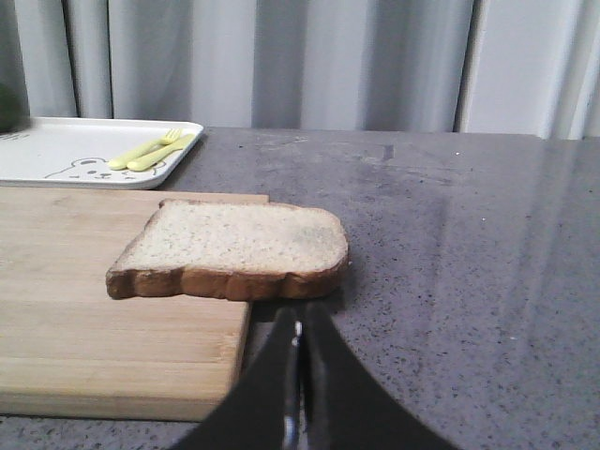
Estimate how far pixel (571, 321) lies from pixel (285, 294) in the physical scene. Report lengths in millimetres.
175 millimetres.
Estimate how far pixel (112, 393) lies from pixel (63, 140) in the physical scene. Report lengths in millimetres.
505 millimetres.
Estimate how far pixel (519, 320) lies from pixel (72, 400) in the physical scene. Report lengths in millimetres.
246 millimetres.
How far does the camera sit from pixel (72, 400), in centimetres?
20.1 centimetres.
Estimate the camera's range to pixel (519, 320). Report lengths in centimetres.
28.2 centimetres.
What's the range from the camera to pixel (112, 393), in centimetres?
20.1 centimetres.
